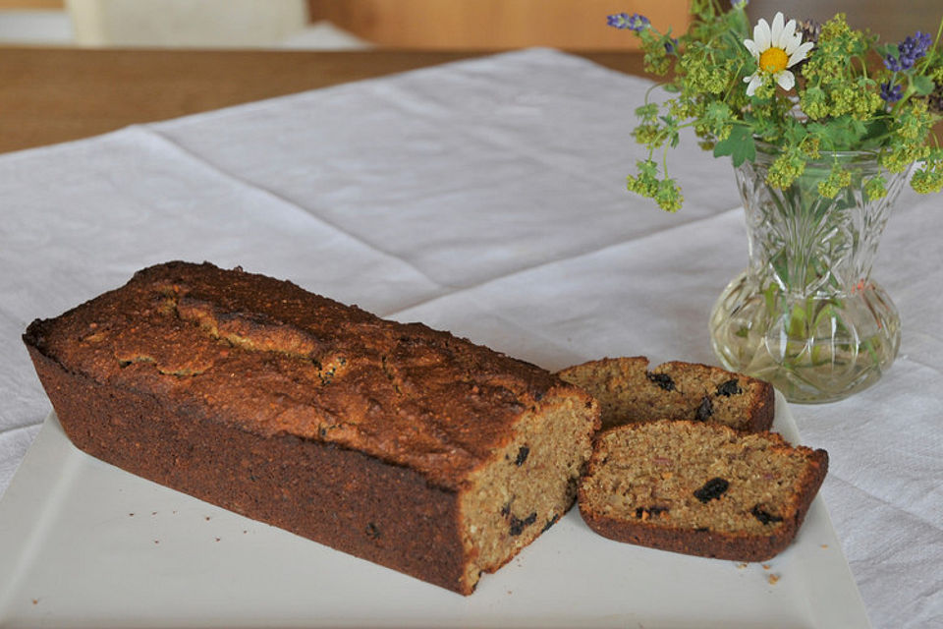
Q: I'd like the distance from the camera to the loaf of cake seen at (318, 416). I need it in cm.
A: 68
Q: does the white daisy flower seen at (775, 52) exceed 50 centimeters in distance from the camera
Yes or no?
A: yes
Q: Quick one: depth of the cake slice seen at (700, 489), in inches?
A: 27
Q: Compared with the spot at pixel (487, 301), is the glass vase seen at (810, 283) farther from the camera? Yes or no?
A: no
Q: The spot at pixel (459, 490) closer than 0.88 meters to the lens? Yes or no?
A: yes
